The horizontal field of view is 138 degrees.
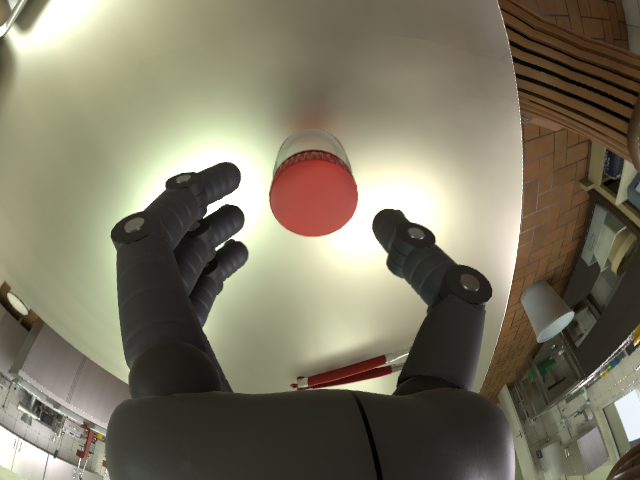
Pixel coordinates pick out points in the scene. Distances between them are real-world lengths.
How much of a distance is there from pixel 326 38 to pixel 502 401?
19.053 ft

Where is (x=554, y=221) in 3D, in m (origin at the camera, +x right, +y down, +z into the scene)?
(1.551, -0.122, 1.279)

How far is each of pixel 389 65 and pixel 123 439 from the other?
0.221 meters

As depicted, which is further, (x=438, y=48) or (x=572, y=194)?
(x=572, y=194)

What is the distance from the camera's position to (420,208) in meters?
0.236

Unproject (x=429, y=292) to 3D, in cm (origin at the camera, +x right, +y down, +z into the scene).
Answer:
(4.3, 2.1, 9.7)

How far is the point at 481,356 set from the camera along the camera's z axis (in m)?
0.466

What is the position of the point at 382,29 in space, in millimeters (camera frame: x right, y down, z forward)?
(44, -148, 143)

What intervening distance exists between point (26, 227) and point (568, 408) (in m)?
5.195

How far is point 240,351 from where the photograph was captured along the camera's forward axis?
0.377 metres

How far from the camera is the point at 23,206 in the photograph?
0.194 metres

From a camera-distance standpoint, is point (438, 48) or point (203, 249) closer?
point (203, 249)

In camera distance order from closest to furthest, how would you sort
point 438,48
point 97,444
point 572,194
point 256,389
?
point 438,48 → point 256,389 → point 572,194 → point 97,444

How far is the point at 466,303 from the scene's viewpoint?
0.267ft

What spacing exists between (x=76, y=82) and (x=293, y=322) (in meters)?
0.363

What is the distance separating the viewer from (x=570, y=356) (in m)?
1.554

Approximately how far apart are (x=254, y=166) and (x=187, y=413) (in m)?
0.197

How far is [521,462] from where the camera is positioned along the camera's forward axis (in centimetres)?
251.2

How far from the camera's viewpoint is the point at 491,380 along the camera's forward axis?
305.0 centimetres

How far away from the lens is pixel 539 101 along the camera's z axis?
476mm

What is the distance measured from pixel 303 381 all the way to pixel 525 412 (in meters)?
5.426

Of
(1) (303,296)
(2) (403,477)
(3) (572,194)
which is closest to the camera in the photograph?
(2) (403,477)
